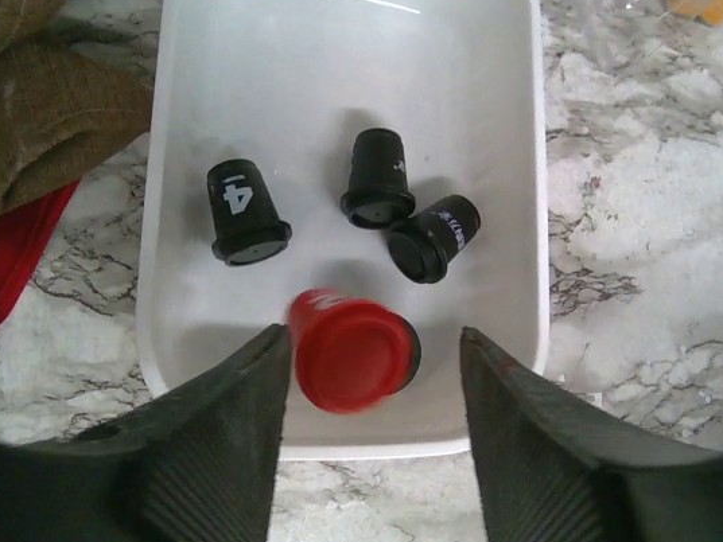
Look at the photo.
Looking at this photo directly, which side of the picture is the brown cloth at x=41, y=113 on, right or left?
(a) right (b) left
b
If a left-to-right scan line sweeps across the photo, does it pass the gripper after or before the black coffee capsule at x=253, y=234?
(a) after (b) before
a
